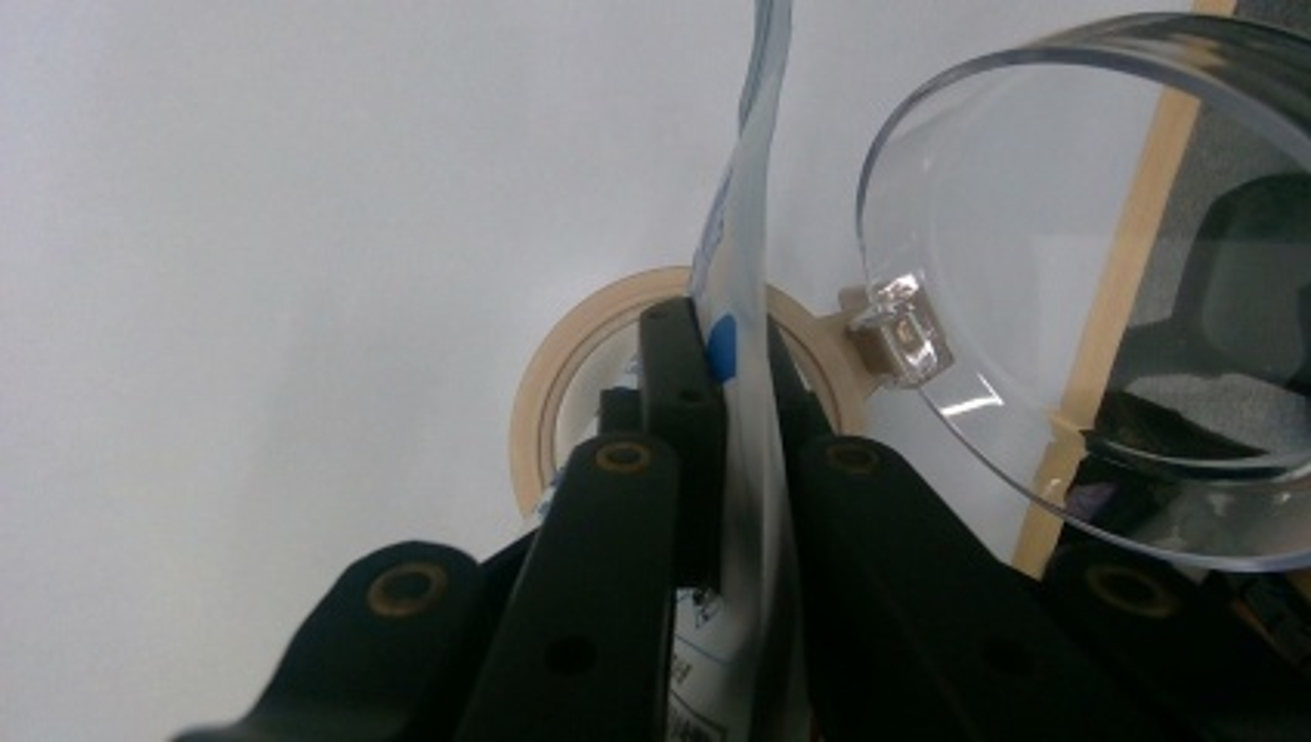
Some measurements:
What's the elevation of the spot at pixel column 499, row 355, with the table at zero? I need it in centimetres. Around 0.0cm
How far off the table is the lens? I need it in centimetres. Around 24.0cm
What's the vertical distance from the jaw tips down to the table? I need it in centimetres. Around 13.0cm
